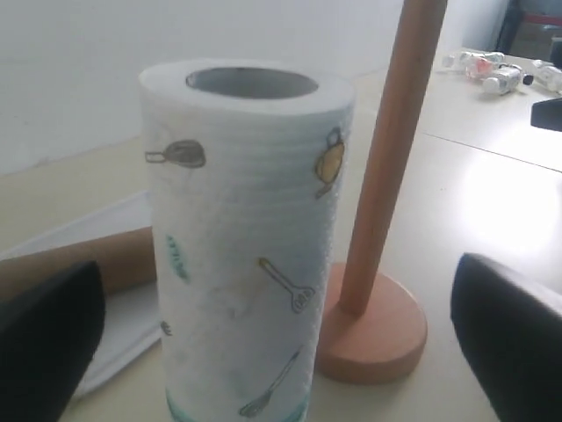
What's the camera depth reading for the point at (90, 99)? Roughly 63.8 centimeters
If you measured from the camera, would the point at (282, 42) or the point at (26, 96) be closer? The point at (26, 96)
Of the point at (25, 166) and the point at (290, 28), which lies nearer to the camera? The point at (25, 166)
Which of the point at (509, 201) and the point at (241, 264) is at the greater distance from the camera? The point at (509, 201)
The point at (290, 28) and the point at (241, 264): distance? Roughly 85.7 centimeters
For the log: distance between the point at (282, 42) and the point at (90, 99)? Roughly 44.2 centimeters
